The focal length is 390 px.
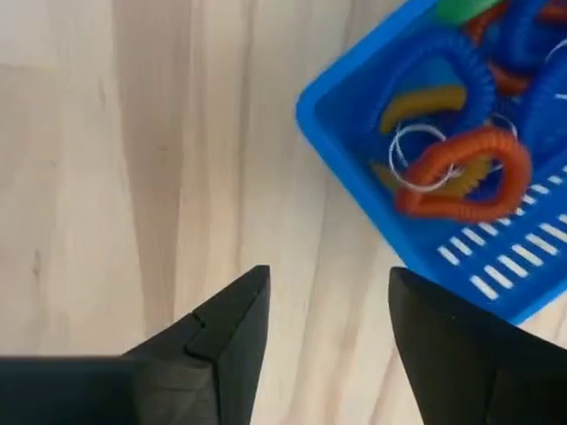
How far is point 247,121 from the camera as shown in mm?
160

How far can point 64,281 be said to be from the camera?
17.2 centimetres

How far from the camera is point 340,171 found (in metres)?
0.109

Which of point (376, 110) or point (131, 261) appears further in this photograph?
point (131, 261)

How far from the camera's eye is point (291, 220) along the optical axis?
0.575 feet

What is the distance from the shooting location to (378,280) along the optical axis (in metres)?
0.191

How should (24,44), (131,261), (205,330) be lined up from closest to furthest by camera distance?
(205,330) → (24,44) → (131,261)

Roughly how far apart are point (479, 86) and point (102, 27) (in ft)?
0.454

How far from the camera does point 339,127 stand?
6.28 inches

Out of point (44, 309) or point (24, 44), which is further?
point (44, 309)

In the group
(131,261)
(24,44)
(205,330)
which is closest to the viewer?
(205,330)

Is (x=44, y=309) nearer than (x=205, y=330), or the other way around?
(x=205, y=330)

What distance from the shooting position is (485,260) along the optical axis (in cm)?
15.8

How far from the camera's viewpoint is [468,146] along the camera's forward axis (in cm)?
13.5

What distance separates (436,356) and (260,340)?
0.128 feet

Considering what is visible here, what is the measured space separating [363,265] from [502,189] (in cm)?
7.1

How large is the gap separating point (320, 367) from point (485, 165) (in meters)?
0.130

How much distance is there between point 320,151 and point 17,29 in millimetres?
121

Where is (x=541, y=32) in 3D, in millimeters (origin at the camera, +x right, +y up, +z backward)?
(103, 72, -149)

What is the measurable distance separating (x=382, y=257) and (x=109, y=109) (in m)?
0.136

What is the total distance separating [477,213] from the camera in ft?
0.488

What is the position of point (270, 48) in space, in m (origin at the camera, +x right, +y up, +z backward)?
(-0.005, 0.065, -0.152)

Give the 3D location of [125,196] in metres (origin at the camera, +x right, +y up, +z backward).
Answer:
(-0.066, 0.007, -0.164)
